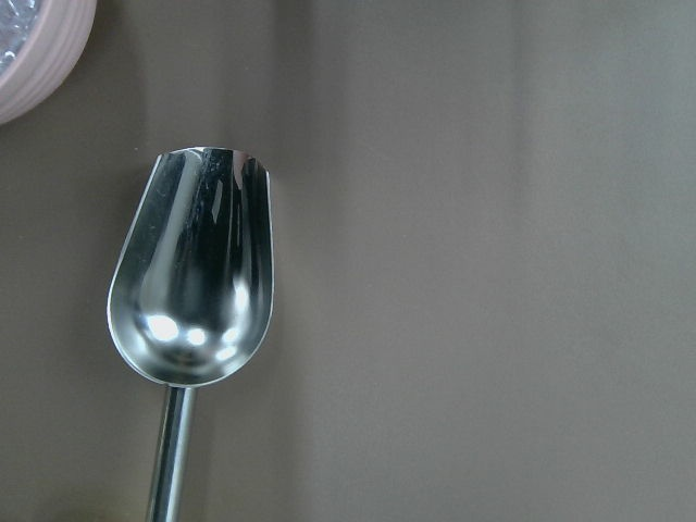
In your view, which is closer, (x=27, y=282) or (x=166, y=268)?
(x=166, y=268)

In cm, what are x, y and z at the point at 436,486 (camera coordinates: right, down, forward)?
(6.0, 15.5, 34.4)

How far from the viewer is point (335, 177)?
32.5cm

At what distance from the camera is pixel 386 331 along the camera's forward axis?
33.4 cm

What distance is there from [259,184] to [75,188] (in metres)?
0.12

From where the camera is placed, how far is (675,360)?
33.0 cm

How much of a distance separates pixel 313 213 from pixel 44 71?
0.537ft

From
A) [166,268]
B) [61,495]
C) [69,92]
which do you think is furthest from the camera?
[61,495]

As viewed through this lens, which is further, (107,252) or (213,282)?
(107,252)

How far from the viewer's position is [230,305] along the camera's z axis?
30.2 centimetres

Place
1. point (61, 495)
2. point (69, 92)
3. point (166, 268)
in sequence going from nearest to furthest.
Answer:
point (166, 268)
point (69, 92)
point (61, 495)

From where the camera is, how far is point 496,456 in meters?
0.34

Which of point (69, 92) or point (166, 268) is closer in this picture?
point (166, 268)

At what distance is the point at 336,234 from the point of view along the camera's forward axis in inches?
12.95

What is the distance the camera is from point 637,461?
13.30 inches

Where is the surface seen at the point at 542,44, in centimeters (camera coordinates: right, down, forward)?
(12.0, -13.4, 31.3)

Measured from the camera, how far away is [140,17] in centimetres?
31.9

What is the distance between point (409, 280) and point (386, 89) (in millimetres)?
123

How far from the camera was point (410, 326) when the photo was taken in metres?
0.33

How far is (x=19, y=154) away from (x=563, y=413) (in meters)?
0.40

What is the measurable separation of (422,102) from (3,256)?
29.5cm

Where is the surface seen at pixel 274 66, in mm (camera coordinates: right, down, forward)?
(-47, -122, 320)

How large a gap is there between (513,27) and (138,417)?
0.35m
